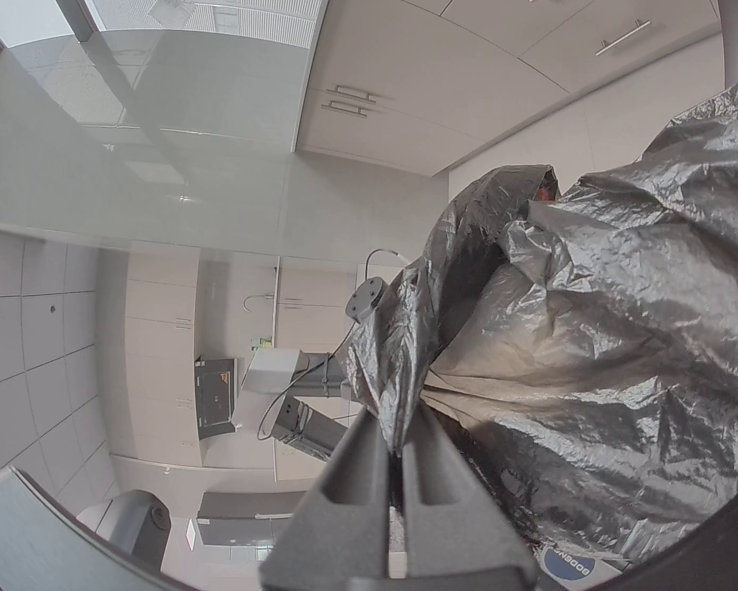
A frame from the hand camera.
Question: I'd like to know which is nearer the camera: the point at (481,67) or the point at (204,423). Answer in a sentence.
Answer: Measured from the camera, the closer of the point at (481,67) and the point at (204,423) is the point at (481,67).

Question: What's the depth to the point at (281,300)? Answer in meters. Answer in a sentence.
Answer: The picture puts the point at (281,300) at a depth of 2.53 m.

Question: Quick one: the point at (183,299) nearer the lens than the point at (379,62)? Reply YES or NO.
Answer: NO

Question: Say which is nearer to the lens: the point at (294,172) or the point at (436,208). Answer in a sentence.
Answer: Of the point at (294,172) and the point at (436,208), the lower depth value goes to the point at (294,172).

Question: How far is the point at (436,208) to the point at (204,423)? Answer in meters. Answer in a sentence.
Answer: In the real scene, the point at (436,208) and the point at (204,423) are separated by 3.07 m, point to point.

